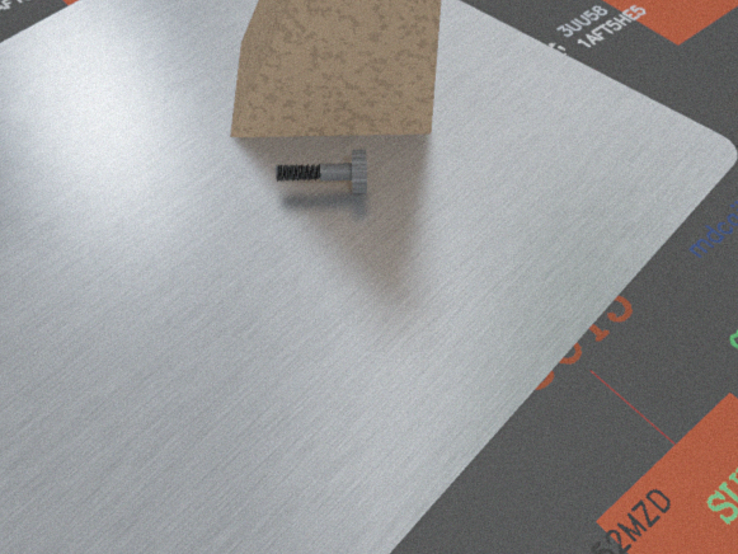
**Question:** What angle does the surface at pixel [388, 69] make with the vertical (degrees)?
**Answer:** 0

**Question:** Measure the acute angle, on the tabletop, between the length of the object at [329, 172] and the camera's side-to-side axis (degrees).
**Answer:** 1

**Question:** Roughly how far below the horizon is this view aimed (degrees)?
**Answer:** 54

